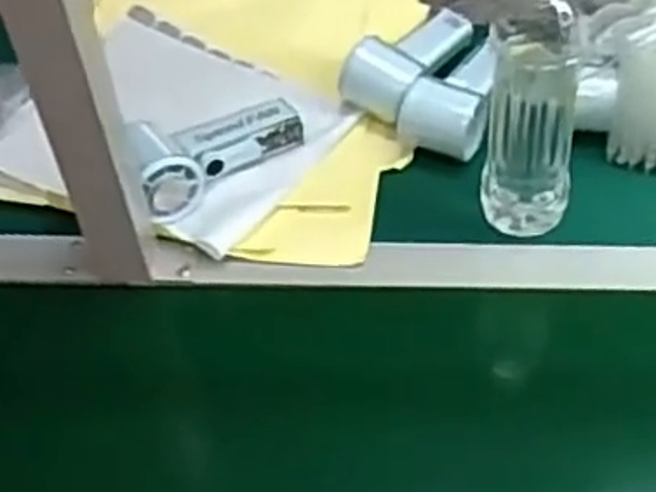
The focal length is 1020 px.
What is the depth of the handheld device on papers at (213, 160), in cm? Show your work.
Edge pixels: (140, 176), (304, 126)
Physical size ≈ 13.2 cm
Size in the image = √((304 − 140)² + (176 − 126)²) = 171 px
Distance = focal length × physical size ÷ size in the image = 1020 × 13.2 ÷ 171 = 78.7 cm
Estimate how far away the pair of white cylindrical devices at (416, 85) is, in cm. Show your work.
Edge pixels: (338, 85), (492, 85)
Physical size ≈ 12.9 cm
Size in the image = 492 − 338 = 154 px
Distance = focal length × physical size ÷ size in the image = 1020 × 12.9 ÷ 154 = 85.4 cm
